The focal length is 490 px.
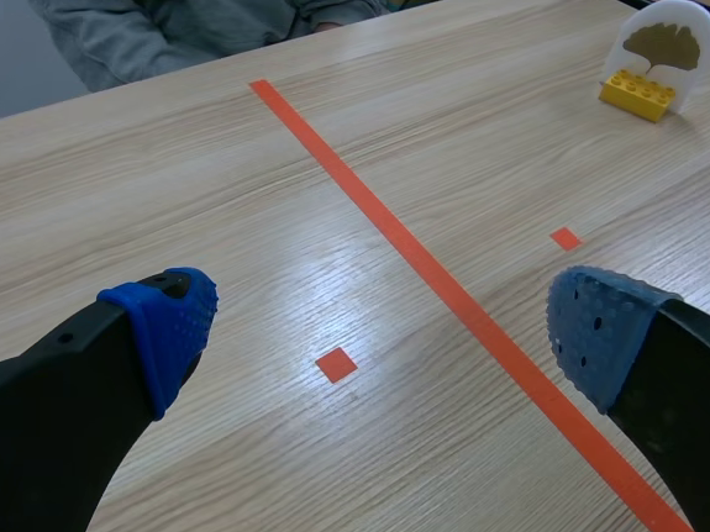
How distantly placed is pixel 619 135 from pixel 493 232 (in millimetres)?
208

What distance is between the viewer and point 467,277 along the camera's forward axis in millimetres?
363

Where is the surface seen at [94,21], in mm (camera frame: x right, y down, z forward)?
(-335, -315, 613)

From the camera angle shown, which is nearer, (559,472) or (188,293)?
(188,293)

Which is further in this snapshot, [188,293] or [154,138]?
[154,138]

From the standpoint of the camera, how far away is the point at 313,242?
1.235 feet

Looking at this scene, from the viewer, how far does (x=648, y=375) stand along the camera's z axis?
0.087m

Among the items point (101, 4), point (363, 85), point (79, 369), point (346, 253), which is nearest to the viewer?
point (79, 369)

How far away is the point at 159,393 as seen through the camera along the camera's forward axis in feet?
0.324

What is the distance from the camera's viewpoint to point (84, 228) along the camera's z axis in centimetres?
37.5

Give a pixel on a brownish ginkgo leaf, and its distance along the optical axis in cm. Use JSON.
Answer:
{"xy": [666, 45], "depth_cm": 48.8}

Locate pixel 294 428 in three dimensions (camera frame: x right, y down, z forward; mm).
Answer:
(-36, 97, 285)

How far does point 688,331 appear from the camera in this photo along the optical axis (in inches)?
3.11

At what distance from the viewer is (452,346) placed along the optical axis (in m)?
0.325

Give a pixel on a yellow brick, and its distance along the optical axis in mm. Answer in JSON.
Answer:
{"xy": [640, 93], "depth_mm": 503}

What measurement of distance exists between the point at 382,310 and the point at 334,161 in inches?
6.47

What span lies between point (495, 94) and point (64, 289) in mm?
449

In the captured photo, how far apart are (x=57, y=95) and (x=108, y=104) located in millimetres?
712

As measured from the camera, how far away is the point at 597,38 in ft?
2.014
